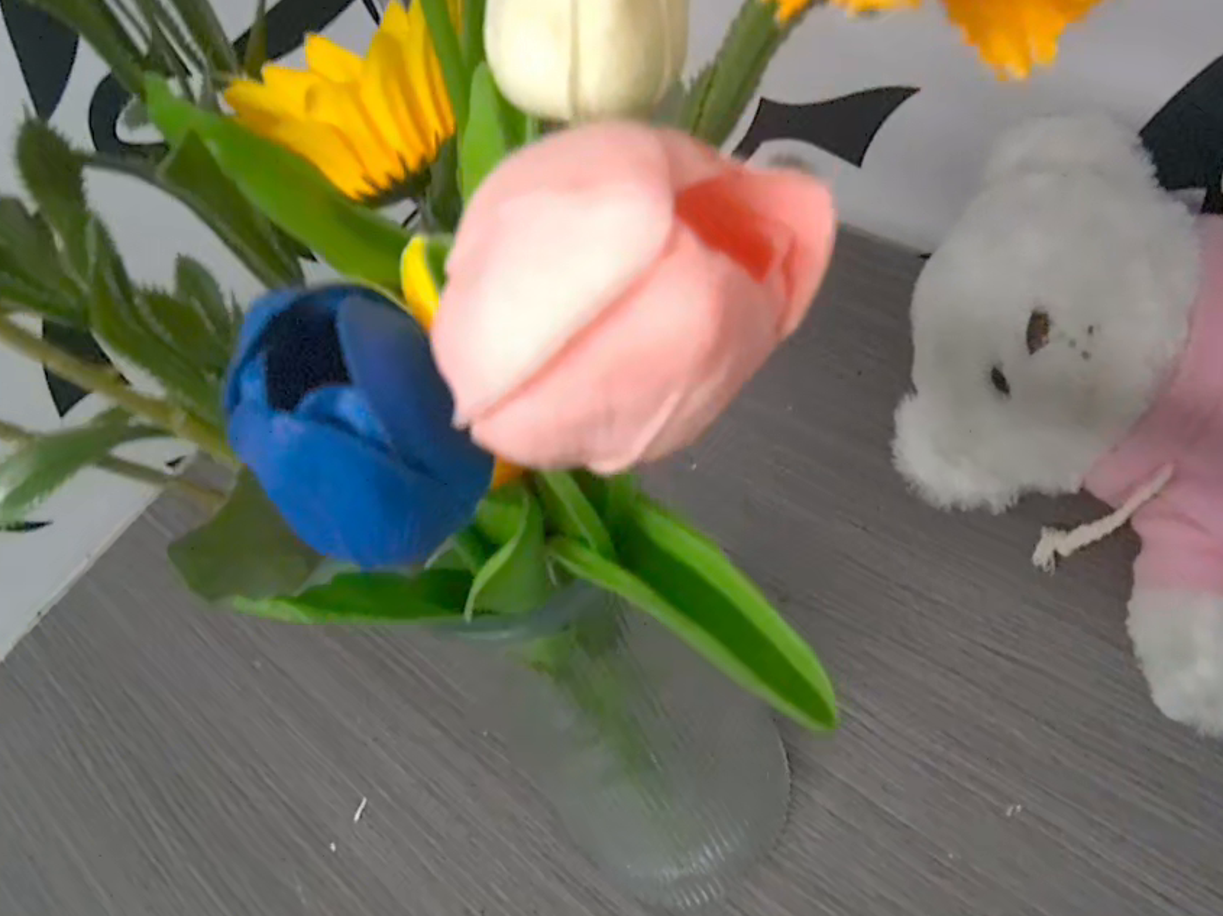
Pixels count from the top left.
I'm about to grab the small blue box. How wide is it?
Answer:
I can't spot any small blue box.
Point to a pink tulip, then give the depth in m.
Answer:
x=628, y=303, 0.092 m
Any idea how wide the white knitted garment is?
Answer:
There isn't a white knitted garment in this view.
